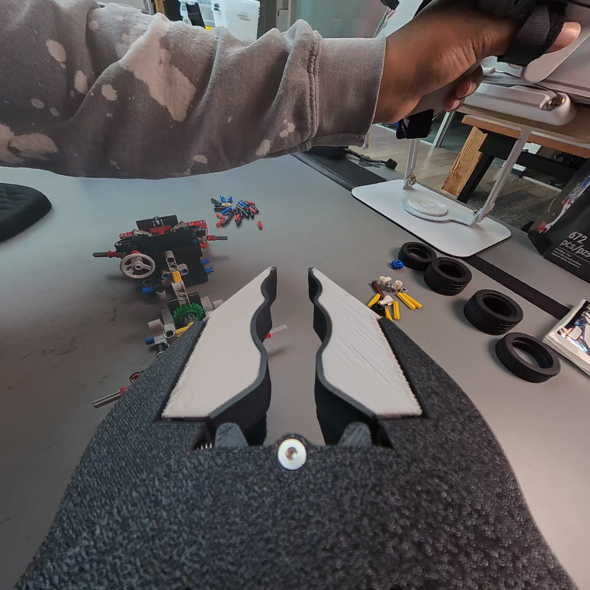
**Estimate how far from the lens the surface at (370, 135) is. Use millimetres.**
3607 millimeters

**Estimate how far from the lens the surface at (433, 80) is. Use millimetres.**
204 millimeters

**What is the distance between the camera and the surface at (7, 281)? Use millimetres.**
233 millimeters

**What's the camera depth reading for the surface at (137, 360)? Use millimetres.**
191 millimeters

**Looking at this photo, is the surface at (224, 388) farther from the camera than the surface at (90, 288)? (Y/N)**
N

**Range to the surface at (15, 201)? Use millimetres.**
294 millimeters

**Measure how far the surface at (137, 360) and the surface at (224, 388) are from each other. Use millimetres.**
160 millimeters

